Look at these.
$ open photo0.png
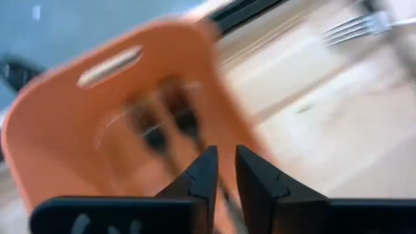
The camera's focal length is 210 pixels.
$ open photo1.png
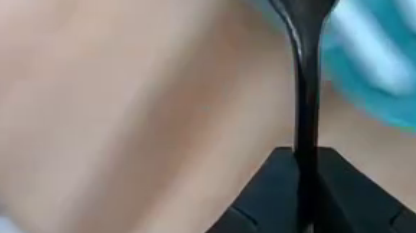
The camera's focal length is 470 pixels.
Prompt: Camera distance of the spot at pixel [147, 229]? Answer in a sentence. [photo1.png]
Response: The camera's distance to the spot at pixel [147, 229] comes out to 261 mm.

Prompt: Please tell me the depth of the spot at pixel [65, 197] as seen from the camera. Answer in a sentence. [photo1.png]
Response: The spot at pixel [65, 197] appears at a camera distance of 265 mm.

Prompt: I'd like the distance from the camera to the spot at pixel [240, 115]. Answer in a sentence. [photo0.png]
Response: The z-distance from the camera to the spot at pixel [240, 115] is 173 mm.

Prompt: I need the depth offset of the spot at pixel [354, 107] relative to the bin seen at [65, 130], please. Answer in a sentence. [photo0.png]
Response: The front-to-back separation from the bin seen at [65, 130] back to the spot at pixel [354, 107] is 54 mm.

